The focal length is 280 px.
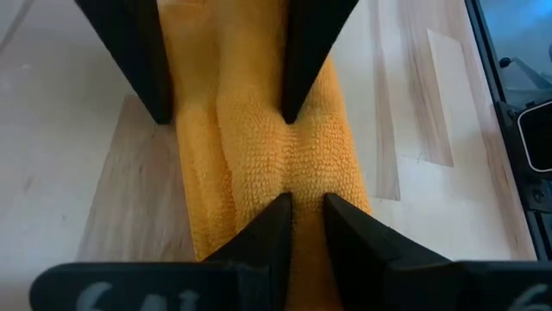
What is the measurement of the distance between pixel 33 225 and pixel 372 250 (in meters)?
0.098

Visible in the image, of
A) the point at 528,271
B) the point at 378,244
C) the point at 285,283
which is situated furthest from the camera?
the point at 285,283

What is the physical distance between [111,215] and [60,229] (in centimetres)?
1.4

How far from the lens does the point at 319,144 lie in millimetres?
105

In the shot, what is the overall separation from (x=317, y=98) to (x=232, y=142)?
40 mm

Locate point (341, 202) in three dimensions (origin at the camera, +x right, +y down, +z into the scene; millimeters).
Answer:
(21, 15, 96)

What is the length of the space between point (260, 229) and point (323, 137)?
0.153 feet

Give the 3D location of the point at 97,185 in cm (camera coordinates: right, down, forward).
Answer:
(-6.1, 0.9, 9.3)

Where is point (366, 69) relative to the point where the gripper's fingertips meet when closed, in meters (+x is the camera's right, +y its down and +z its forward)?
(0.043, -0.073, 0.058)

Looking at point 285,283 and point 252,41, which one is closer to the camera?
point 285,283

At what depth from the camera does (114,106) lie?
4.05 inches

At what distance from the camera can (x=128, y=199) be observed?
0.096 meters

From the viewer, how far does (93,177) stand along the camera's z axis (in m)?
0.093

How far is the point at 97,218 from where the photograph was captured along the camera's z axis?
91 millimetres

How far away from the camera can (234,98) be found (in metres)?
0.103

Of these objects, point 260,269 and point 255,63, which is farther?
point 255,63

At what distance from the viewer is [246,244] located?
0.066 meters

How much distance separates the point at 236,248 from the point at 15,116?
87 mm

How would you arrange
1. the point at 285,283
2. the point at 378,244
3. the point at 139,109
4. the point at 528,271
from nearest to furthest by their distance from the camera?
the point at 528,271
the point at 378,244
the point at 285,283
the point at 139,109

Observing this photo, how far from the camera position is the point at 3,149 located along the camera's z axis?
86 mm

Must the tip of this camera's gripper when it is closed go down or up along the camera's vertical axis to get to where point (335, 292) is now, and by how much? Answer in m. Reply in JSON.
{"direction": "down", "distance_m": 0.027}

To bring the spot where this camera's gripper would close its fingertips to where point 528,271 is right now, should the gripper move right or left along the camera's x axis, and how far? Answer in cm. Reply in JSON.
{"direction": "right", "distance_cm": 2.1}

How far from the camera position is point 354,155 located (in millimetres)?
112

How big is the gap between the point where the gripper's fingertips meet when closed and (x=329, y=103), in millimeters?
43

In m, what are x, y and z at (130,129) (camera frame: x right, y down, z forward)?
(-0.055, -0.011, 0.103)

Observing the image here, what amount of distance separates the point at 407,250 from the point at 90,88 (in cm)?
11.5

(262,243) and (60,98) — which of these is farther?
(60,98)
